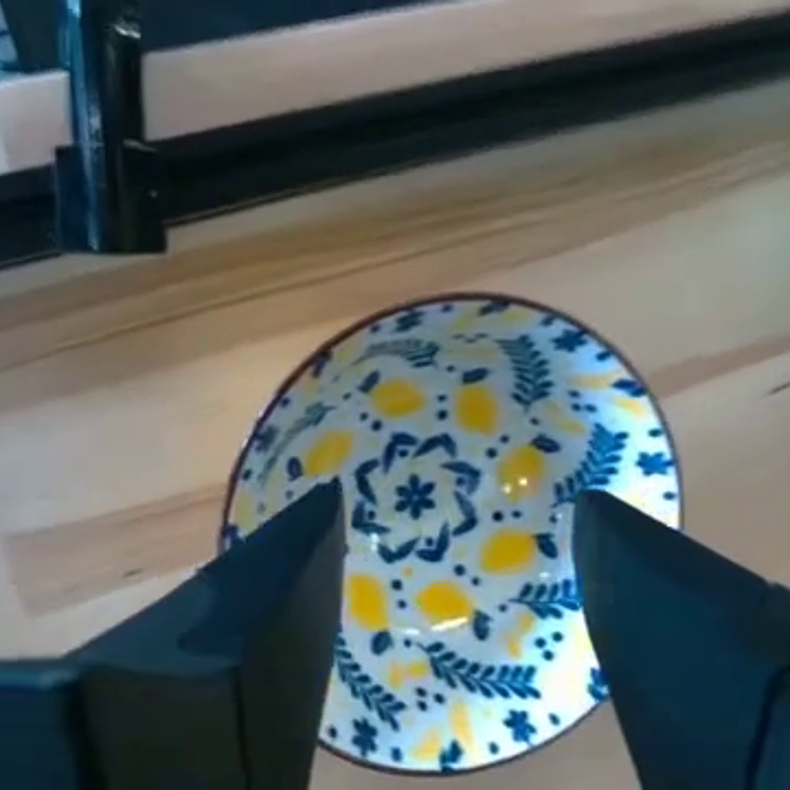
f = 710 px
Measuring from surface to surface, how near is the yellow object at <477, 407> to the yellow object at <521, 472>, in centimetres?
0.9cm
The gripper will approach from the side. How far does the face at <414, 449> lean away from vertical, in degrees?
80 deg
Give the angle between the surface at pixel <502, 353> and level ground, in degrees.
67 deg
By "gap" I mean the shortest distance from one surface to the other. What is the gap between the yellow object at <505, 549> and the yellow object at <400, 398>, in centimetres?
4.6cm
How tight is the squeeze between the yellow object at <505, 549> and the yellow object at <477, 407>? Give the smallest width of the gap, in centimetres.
3.1cm
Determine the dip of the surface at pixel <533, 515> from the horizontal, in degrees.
36 deg
